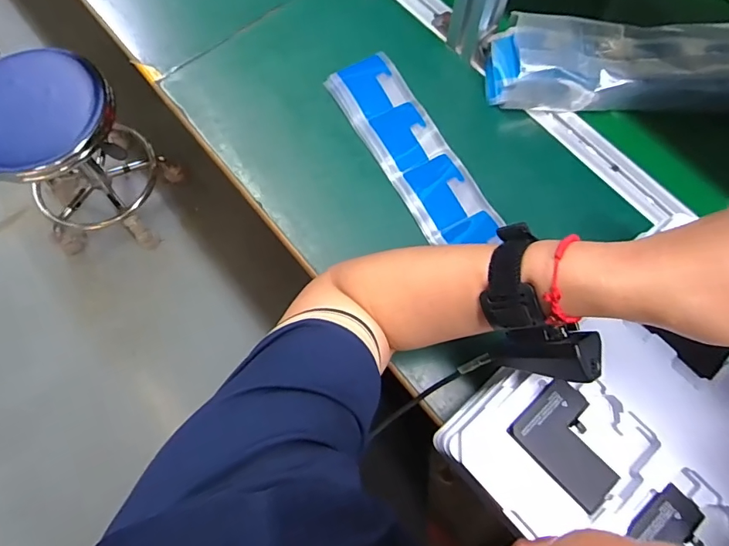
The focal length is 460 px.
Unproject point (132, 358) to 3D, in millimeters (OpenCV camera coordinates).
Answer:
(-617, 228, 1210)

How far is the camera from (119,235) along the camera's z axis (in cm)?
119.0

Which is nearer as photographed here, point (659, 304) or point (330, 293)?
point (659, 304)

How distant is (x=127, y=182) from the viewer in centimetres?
131.6

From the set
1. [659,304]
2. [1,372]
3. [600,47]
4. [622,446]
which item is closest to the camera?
[659,304]

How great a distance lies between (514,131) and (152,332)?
1045 mm

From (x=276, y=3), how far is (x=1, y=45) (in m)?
1.396

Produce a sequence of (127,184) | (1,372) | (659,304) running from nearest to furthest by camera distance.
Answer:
(659,304) → (1,372) → (127,184)

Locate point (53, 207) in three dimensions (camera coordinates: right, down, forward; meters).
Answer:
(-0.824, -0.173, 1.201)

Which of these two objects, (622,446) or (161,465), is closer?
(161,465)

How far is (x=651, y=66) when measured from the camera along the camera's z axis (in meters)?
0.485

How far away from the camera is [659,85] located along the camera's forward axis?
0.487 m

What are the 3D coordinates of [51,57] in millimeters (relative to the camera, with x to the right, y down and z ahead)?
(-616, -425, 891)

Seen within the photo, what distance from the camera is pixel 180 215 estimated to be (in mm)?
1242

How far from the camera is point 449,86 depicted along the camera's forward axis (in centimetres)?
52.9

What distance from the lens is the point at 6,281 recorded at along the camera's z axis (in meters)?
1.185

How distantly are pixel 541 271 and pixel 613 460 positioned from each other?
16.7cm

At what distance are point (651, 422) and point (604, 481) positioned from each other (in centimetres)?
5.5

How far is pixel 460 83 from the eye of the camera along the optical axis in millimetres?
530

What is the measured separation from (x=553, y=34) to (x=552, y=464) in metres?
0.423

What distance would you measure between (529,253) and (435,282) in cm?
6.3

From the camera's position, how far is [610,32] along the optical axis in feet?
1.664
